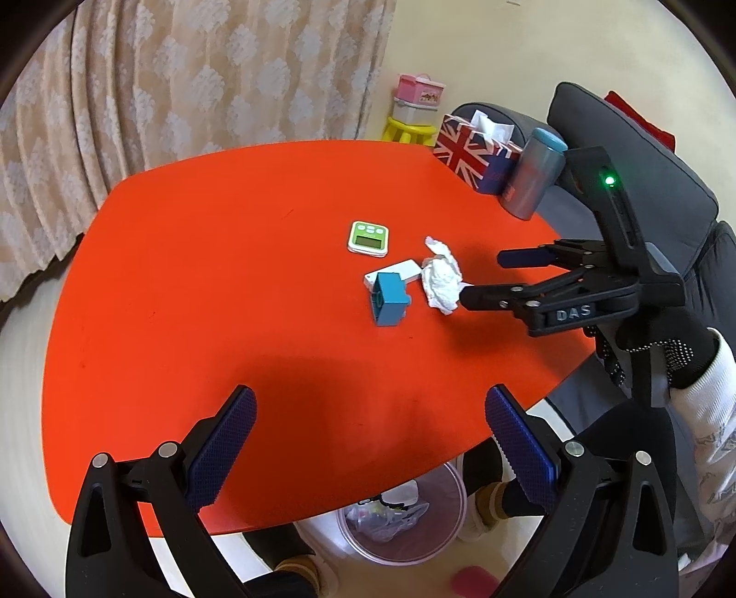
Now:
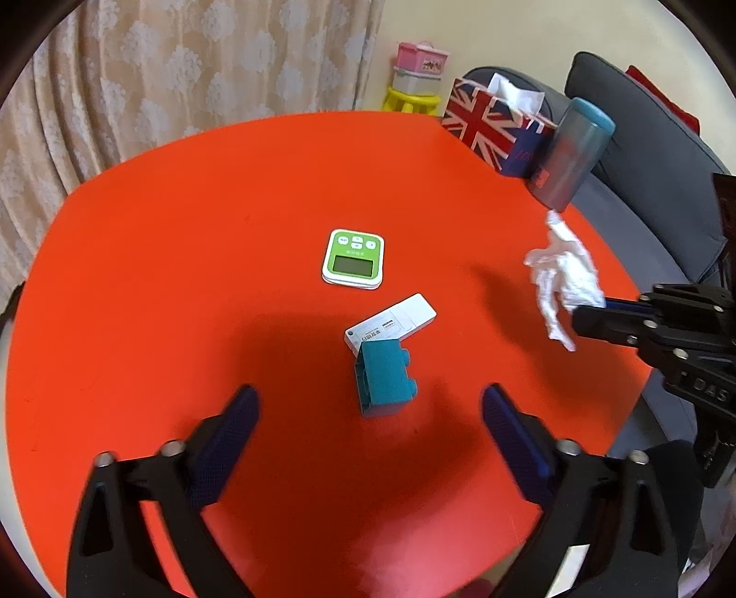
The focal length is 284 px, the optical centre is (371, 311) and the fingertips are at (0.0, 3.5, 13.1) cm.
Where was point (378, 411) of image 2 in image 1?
[387, 315]
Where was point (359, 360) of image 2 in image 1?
[375, 288]
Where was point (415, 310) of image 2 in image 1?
[410, 267]
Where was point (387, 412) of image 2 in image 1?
[393, 317]
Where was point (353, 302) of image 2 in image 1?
[369, 262]
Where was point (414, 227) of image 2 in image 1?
[409, 224]
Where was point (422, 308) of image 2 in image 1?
[414, 267]
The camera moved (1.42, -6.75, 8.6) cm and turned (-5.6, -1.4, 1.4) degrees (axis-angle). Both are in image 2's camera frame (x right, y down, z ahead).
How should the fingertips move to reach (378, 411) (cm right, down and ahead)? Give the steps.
Same point in image 1: (387, 315)
Lens distortion: small
Without the rotation = (387, 315) rotated by (5.6, 1.4, -1.4) degrees = (394, 287)
Shift in y = 287 − 411 = -124 px
Pixels from centre = 287 − 311 = -24 px
Depth = (focal length × move down − pixels from centre × move ahead) / shift = (284 × (-6.75) − (-24) × 8.6) / (-124) = (-1917 − (-206.4)) / (-124) = -1710.6 / (-124) = 13.8 cm
Right of the camera ≈ 0.3 cm
Down from the camera ≈ 5.1 cm
From the fingertips = (right, down, depth) − fingertips = (0.3, 5.1, 13.8) − (0.0, 3.5, 13.1) = (0.3, 1.6, 0.7) cm
Between the fingers? maybe
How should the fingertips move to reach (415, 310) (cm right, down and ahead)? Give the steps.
Same point in image 1: (410, 267)
Lens distortion: small
Without the rotation = (410, 267) rotated by (5.6, 1.4, -1.4) degrees = (417, 237)
Shift in y = 237 − 310 = -73 px
Pixels from centre = 237 − 311 = -74 px
Depth = (focal length × move down − pixels from centre × move ahead) / shift = (284 × (-6.75) − (-74) × 8.6) / (-73) = (-1917 − (-636.4)) / (-73) = -1280.6 / (-73) = 17.5 cm
Right of the camera = (x − centre x) × depth / focal length = (415 − 371) × 17.5 / 284 = 2.7 cm
Down from the camera = (y − centre y) × depth / focal length = (310 − 311) × 17.5 / 284 = -0.1 cm
From the fingertips = (right, down, depth) − fingertips = (2.7, -0.1, 17.5) − (0.0, 3.5, 13.1) = (2.7, -3.6, 4.4) cm
Between the fingers? no
